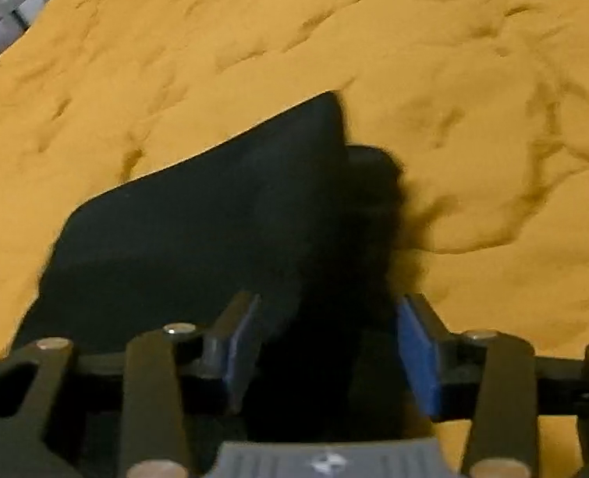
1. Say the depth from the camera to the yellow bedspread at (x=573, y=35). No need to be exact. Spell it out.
Three hundred thirty-three millimetres
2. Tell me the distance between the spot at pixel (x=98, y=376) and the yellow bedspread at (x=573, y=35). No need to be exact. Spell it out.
Three hundred fifty-six millimetres
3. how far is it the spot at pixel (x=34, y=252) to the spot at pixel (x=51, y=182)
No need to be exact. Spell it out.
One hundred thirty-four millimetres
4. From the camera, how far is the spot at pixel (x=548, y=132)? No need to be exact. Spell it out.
Two hundred ninety-five millimetres
